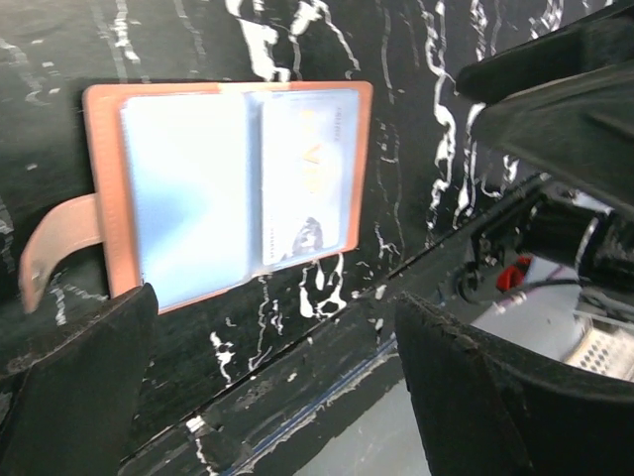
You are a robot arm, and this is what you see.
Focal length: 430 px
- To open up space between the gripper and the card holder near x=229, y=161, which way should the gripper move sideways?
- right
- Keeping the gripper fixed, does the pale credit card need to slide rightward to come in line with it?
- no
